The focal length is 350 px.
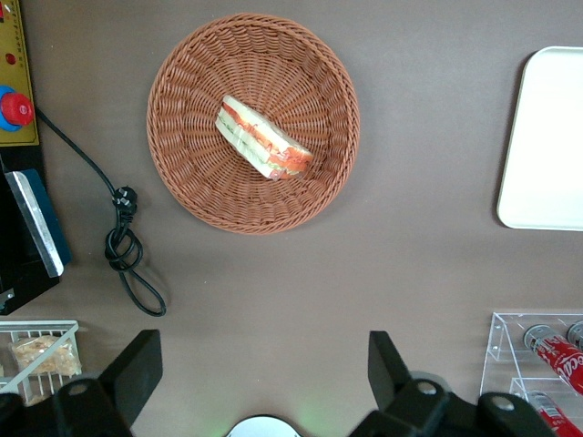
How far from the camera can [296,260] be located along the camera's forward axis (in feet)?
1.926

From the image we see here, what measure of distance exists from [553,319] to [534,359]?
0.267 ft

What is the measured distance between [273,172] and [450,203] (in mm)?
305

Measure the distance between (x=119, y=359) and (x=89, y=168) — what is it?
52.1 cm

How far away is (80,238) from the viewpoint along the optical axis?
0.582 m

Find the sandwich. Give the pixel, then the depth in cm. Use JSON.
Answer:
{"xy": [262, 139], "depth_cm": 43.8}

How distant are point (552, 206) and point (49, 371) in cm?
89.0

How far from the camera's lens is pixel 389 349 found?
129mm

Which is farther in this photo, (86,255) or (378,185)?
(86,255)

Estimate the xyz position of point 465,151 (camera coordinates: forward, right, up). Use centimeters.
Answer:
(53.8, 26.2, 11.0)

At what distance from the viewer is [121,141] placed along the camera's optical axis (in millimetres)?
542

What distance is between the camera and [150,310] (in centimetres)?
60.9

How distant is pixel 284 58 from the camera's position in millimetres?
502

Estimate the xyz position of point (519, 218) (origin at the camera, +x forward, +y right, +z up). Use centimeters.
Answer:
(55.9, 36.0, 0.7)

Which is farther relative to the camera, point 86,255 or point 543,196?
point 86,255

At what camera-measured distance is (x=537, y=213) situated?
557mm

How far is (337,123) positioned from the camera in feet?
1.659

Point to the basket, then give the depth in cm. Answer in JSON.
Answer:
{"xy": [182, 173], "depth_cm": 52.3}
